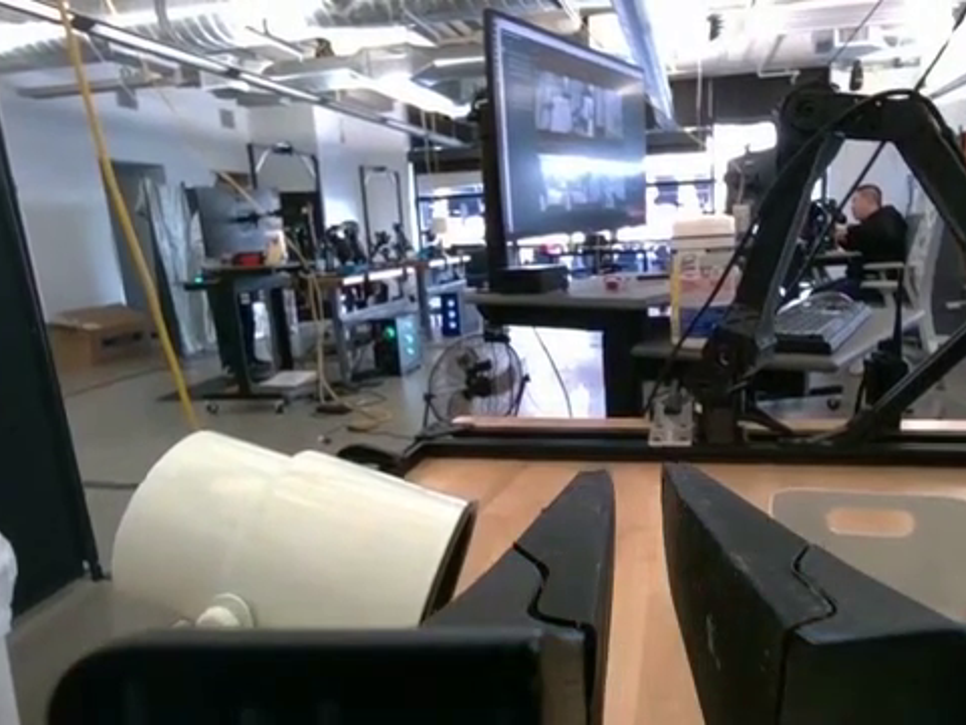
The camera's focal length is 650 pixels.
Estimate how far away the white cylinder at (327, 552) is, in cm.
30.5
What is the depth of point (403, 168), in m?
5.166
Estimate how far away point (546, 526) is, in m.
0.081
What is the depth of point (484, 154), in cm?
126.1
